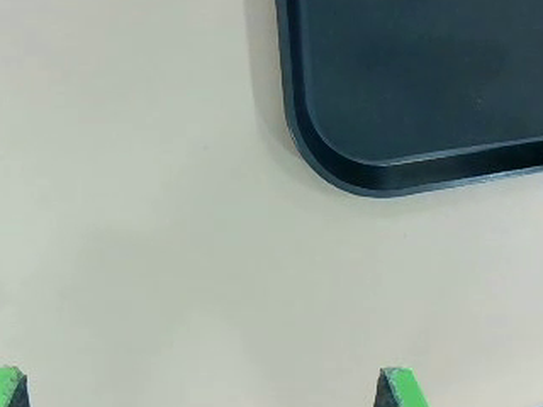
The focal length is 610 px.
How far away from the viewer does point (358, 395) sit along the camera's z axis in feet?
1.327

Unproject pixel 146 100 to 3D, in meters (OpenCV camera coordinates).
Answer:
(-0.060, -0.050, 0.291)

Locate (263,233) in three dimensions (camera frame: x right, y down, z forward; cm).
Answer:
(-0.4, 1.6, 33.5)

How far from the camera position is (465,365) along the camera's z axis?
0.415 metres

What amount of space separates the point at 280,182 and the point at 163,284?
0.086 metres

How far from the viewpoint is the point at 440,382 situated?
1.367 ft

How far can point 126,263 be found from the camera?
0.325 m

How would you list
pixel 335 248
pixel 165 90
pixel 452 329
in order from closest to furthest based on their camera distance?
pixel 165 90, pixel 335 248, pixel 452 329

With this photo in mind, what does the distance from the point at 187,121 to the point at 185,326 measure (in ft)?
0.407

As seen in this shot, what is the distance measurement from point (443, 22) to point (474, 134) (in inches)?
2.68

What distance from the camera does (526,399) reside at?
451 millimetres

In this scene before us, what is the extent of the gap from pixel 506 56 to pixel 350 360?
21.1 centimetres

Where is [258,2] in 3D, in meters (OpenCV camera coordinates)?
(-0.005, -0.096, 0.282)

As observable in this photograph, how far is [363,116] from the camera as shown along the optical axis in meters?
0.314

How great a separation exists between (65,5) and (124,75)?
0.044 metres

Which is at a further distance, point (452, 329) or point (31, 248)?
point (452, 329)

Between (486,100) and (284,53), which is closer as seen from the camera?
(284,53)

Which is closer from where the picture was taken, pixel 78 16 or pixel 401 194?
pixel 78 16

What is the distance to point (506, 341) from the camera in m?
0.415

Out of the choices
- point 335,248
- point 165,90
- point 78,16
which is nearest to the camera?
point 78,16

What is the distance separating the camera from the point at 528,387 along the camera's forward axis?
0.445 m

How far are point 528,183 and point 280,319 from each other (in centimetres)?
17.5

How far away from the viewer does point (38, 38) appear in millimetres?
266
